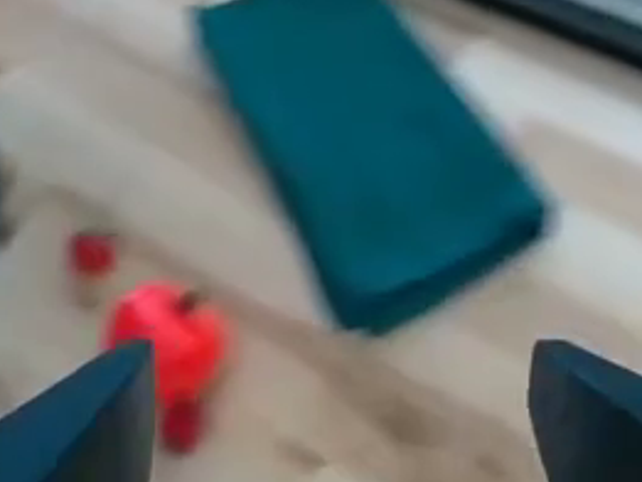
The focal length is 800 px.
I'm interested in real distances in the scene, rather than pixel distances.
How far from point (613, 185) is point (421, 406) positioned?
0.154 metres

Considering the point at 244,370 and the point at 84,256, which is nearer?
the point at 244,370

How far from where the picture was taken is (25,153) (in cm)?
47.5

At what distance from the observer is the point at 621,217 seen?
0.408 meters

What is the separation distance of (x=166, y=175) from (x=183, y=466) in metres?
0.166

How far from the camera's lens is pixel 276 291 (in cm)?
41.0

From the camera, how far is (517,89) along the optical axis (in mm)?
455

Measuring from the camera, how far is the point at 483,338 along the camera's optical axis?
1.264 ft

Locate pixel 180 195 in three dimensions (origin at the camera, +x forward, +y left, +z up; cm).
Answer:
(44.6, 7.9, 2.5)

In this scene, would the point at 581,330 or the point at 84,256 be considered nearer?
the point at 581,330

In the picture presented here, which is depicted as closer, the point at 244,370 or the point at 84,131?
the point at 244,370

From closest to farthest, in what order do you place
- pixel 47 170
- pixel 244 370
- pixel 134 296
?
1. pixel 134 296
2. pixel 244 370
3. pixel 47 170

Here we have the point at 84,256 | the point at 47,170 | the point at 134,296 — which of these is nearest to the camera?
the point at 134,296

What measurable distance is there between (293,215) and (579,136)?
0.158 metres

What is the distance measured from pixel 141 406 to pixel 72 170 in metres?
0.397

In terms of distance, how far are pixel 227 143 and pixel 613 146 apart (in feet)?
0.691

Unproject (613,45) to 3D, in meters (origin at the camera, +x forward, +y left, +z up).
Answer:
(0.450, -0.162, 0.109)

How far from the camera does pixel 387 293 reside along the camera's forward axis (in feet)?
1.257

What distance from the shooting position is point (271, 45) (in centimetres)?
47.8

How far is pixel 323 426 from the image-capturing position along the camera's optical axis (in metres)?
0.374

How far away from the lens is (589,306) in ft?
1.271

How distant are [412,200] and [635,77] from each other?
0.488ft

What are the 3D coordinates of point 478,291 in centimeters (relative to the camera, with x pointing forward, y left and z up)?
(39.7, -7.7, -2.5)
